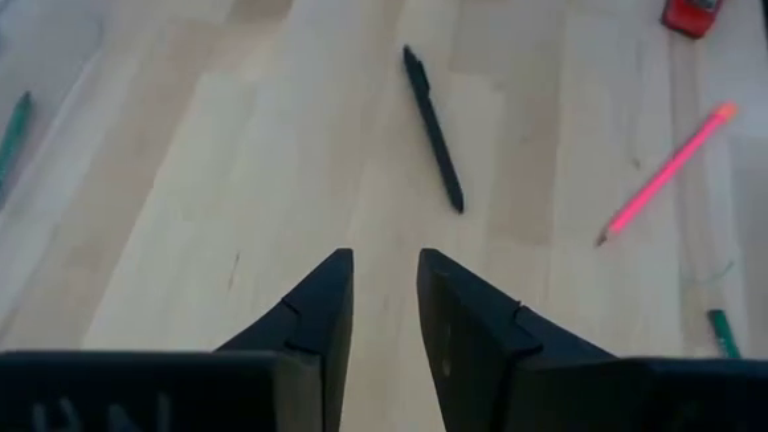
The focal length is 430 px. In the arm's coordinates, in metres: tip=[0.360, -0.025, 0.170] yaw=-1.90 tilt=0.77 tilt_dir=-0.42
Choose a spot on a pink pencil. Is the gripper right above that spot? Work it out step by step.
Pink pencil: pixel (724, 113)
Going straight down, the gripper lands at: (341, 343)
Error right in the image ≈ 0.315 m
Error up in the image ≈ 0.182 m
Image right, in the arm's axes = (cos(yaw), sin(yaw)) = (cos(-1.90), sin(-1.90)) = (-0.323, -0.946)
Image up, in the arm's axes = (-sin(yaw), cos(yaw)) = (0.946, -0.323)
Move = error right × image right + error up × image up = 0.315 × (-0.323, -0.946) + 0.182 × (0.946, -0.323) = (0.070, -0.357) m
New position = tip + move = (0.360, -0.025) + (0.070, -0.357) = (0.430, -0.382) m
Length of the move = √(0.070² + (-0.357)²) = 0.364 m
Lined up (within 0.02 m)? 0.364 ≥ 0.02, so no
